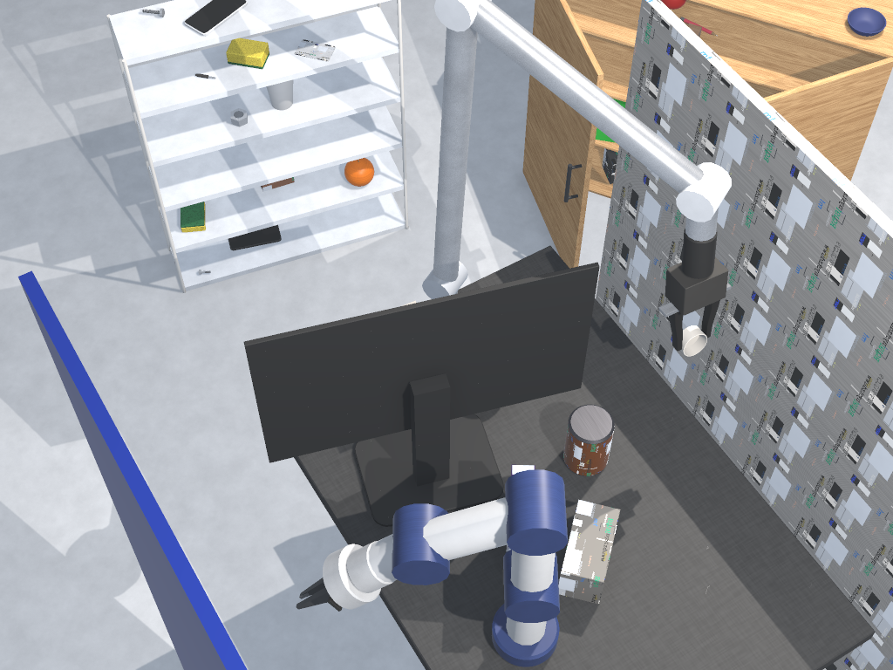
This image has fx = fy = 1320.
1. Find the distance between the cap at pixel x=693, y=340 and the camera. Reply in plain English.
Maybe 2.03 m.
2. Estimate depth: the box at pixel x=588, y=551. Reply in plain English.
It's 2.01 m away.
3. Please determine how far apart the monitor at pixel x=424, y=385 and the box at pixel x=588, y=551 are. Reply in plain English.
My estimate is 0.36 m.
4. Please report the distance between the lens and the can at pixel x=589, y=440. Reply in plain English.
Estimated at 2.08 m.
5. Which sits closer to the camera, pixel x=442, y=143 or pixel x=329, y=532, in this frame? Reply in plain English.
It's pixel x=442, y=143.
